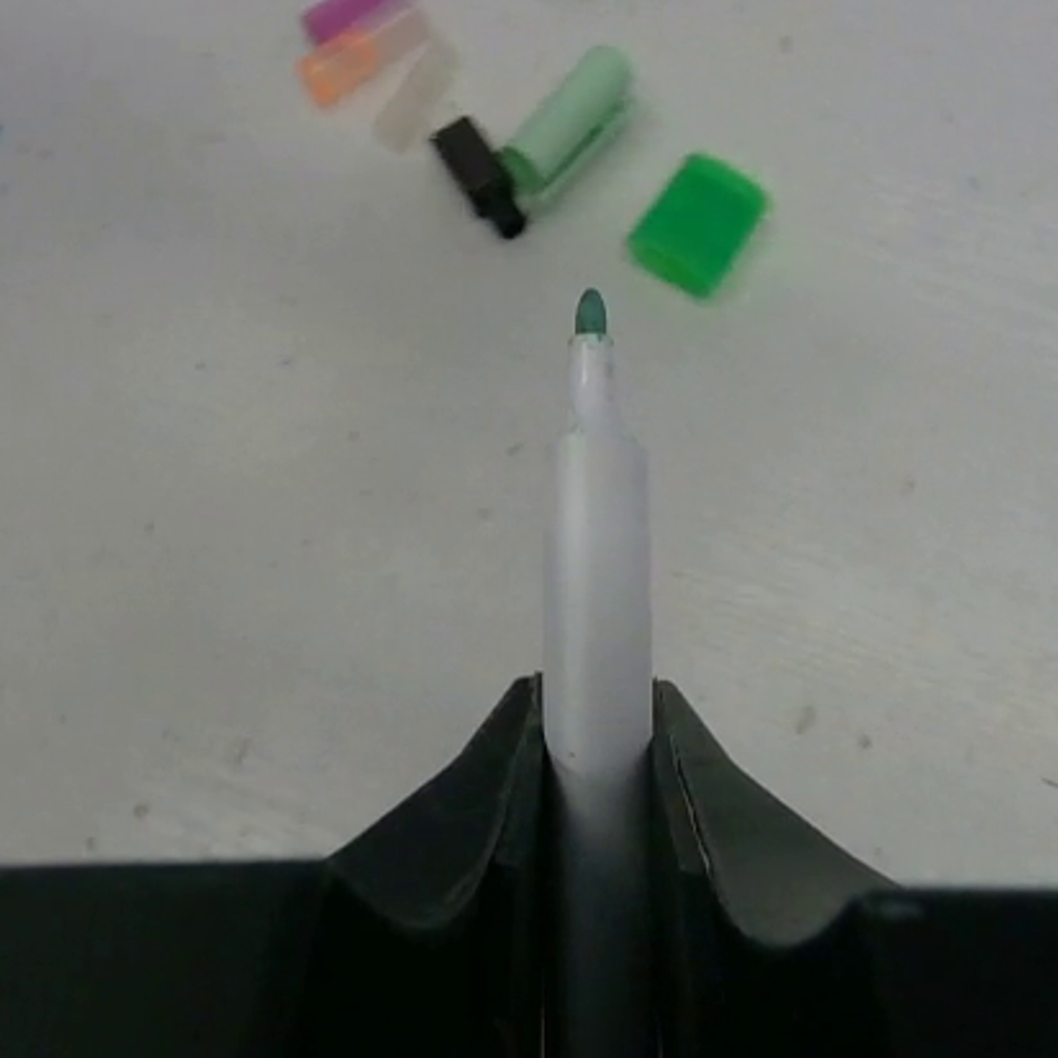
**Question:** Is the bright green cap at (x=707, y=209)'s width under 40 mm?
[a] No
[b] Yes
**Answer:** b

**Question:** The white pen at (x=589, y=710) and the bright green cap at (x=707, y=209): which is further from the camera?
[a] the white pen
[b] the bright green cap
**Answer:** b

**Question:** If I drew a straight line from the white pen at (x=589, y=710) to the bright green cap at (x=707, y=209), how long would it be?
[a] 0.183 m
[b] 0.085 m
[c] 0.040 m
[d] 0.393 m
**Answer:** a

